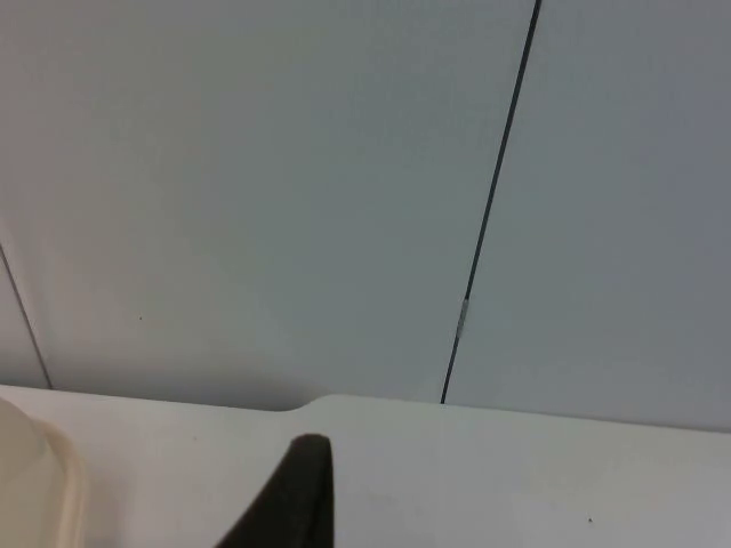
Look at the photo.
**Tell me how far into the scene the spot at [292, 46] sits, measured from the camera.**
46.0 cm

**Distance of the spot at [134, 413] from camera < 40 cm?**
No

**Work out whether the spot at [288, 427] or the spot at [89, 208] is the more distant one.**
The spot at [288, 427]

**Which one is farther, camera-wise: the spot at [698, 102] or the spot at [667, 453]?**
The spot at [667, 453]

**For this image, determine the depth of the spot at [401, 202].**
54.5 cm

